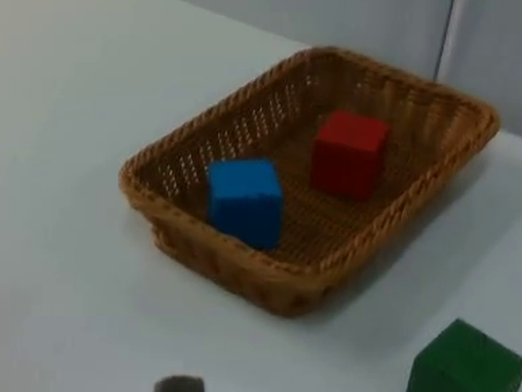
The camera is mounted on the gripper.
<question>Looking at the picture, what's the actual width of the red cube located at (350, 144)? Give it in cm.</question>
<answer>5.4 cm</answer>
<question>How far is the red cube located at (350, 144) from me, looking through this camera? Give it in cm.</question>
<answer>65.6 cm</answer>
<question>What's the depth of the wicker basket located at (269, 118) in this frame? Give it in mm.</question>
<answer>742 mm</answer>
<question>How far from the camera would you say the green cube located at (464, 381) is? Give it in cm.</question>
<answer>48.8 cm</answer>
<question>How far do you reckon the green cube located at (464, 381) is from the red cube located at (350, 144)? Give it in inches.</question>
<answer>9.0 in</answer>
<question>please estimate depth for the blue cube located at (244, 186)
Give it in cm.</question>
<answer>61.0 cm</answer>
